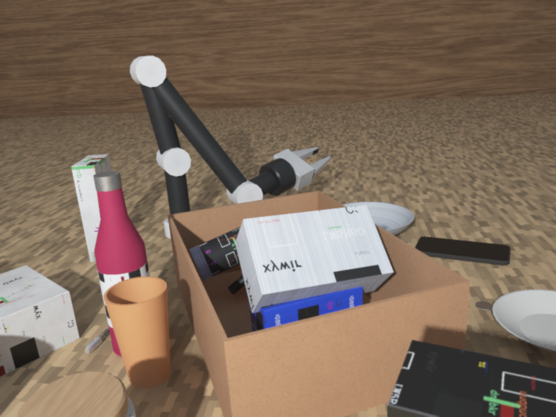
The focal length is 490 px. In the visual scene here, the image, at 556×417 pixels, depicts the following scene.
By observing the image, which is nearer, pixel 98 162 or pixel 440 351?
pixel 440 351

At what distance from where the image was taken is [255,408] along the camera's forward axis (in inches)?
17.82

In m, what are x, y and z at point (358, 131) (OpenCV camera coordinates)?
(0.343, -0.331, 2.070)

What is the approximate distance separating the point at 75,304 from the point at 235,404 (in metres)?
0.417

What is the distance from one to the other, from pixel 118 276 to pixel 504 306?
495 millimetres

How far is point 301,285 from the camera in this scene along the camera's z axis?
1.775 feet

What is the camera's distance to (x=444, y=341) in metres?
0.511

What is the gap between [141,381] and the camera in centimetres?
55.0

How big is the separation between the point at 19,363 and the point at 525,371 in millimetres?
583

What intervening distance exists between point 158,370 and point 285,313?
0.518 feet

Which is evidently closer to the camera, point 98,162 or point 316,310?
point 316,310

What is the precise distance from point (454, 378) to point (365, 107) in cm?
267.1

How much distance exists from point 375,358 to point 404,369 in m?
0.242

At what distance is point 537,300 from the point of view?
2.152ft

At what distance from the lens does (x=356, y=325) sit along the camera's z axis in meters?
0.466

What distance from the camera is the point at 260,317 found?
1.884 feet

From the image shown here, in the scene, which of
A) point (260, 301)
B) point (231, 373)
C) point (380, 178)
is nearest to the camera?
point (231, 373)

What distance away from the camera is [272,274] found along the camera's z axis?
540 mm

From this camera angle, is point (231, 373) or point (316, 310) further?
point (316, 310)

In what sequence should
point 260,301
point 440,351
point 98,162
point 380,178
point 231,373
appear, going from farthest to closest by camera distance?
point 380,178, point 98,162, point 260,301, point 231,373, point 440,351

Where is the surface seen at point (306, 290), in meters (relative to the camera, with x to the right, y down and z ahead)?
(0.033, 0.094, 0.554)

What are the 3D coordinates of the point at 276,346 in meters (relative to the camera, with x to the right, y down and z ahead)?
(-0.001, 0.125, 0.441)

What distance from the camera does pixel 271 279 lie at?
536mm
